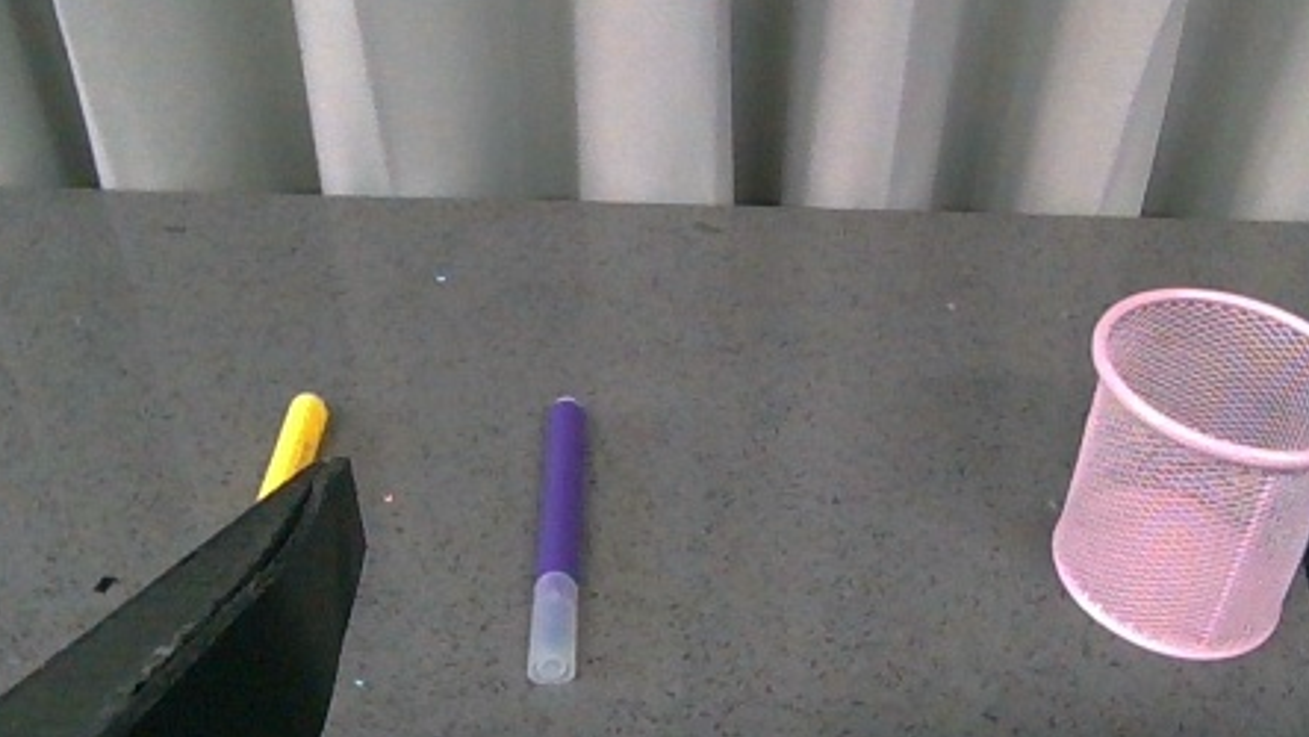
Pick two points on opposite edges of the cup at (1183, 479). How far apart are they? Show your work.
Actual size ≈ 12.5 cm
Endpoints: (1108, 626), (1273, 307)
Size in pixels = √((1273 - 1108)² + (626 - 307)²) = 359 px
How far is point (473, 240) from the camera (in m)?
0.629
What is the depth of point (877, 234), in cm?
65.0
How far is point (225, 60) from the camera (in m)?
0.650
